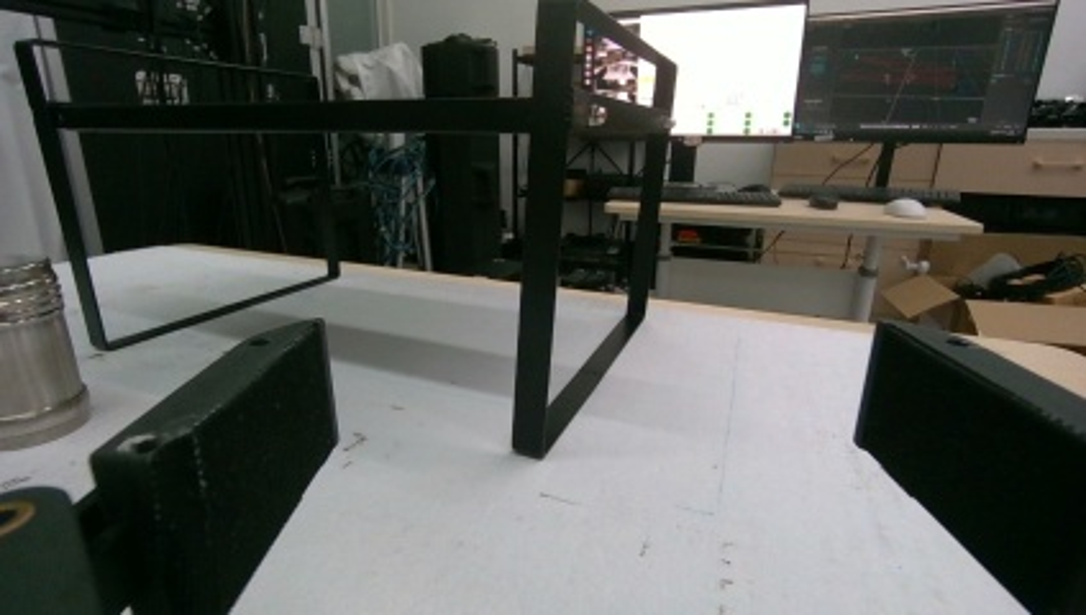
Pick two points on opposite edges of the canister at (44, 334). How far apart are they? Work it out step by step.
Actual size ≈ 8.1 cm
Opposite edges: (44, 260), (44, 439)
Apparent size = 439 - 260 = 179 px
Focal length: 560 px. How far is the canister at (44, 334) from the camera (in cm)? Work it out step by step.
Distance from the camera = focal length * actual size / apparent size = 560 * 8.1 / 179 = 25.3 cm
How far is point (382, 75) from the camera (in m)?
2.008
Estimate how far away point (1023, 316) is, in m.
1.657
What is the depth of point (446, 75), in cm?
191.1
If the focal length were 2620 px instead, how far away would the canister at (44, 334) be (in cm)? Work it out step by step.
Distance from the camera = focal length * actual size / apparent size = 2620 * 8.1 / 179 = 118.6 cm
